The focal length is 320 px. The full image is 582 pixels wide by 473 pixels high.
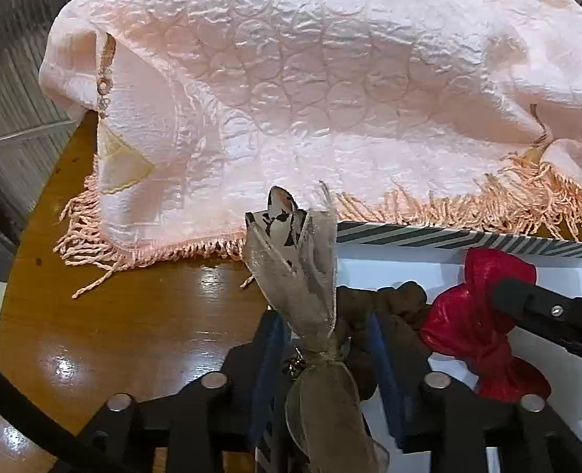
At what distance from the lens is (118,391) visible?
147mm

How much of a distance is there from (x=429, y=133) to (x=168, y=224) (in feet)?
0.679

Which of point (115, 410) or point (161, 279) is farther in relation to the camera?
point (161, 279)

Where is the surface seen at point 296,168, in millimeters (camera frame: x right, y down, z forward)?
(3, -47, 222)

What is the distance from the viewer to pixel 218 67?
0.630 ft

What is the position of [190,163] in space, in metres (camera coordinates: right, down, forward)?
(-0.064, -0.046, 0.195)

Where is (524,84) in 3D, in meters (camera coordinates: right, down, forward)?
(0.195, -0.133, 0.200)

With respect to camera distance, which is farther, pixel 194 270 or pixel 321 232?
pixel 194 270

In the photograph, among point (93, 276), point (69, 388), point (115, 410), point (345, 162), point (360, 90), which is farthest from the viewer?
point (345, 162)

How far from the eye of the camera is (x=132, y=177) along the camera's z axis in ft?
0.545

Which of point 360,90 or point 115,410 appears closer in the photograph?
point 115,410

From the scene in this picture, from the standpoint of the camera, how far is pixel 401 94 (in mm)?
200

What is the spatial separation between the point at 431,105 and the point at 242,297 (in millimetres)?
187

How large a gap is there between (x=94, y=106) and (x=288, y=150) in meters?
0.142

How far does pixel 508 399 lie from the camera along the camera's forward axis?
126mm

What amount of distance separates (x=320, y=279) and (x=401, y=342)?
1.56 inches

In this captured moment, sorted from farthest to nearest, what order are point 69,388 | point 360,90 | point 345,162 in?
point 345,162 > point 360,90 > point 69,388

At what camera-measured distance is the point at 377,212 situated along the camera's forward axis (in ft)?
0.669

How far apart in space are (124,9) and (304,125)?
160 millimetres

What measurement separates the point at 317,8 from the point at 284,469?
0.242 m

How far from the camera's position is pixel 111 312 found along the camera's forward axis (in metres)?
0.169

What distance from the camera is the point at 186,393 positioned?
7.3cm

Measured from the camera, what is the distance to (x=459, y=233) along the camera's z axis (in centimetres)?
16.0
